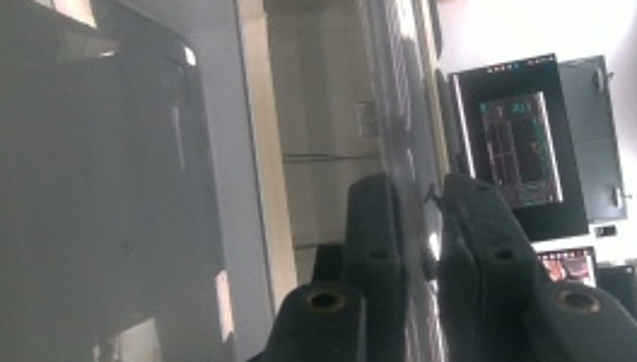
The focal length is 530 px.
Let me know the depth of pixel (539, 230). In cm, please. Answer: Its depth is about 162.6 centimetres.
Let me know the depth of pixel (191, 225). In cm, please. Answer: Its depth is about 27.6 centimetres.
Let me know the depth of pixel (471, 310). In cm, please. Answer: Its depth is about 7.5 centimetres.
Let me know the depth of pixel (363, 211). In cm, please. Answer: Its depth is about 9.0 centimetres.
